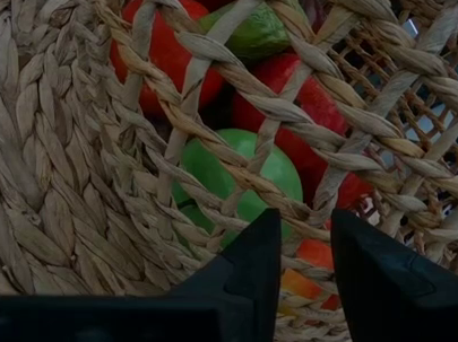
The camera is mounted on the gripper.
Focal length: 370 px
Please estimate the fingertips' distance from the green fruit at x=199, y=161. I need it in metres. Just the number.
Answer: 0.060
